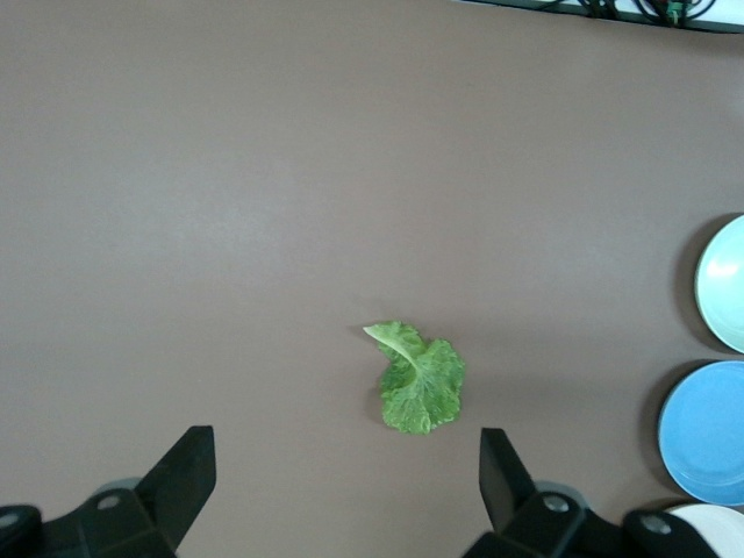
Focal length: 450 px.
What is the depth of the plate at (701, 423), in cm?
62.3
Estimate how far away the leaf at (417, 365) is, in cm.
57.6
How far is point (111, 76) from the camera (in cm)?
57.5
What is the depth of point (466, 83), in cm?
59.6
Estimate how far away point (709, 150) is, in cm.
61.5
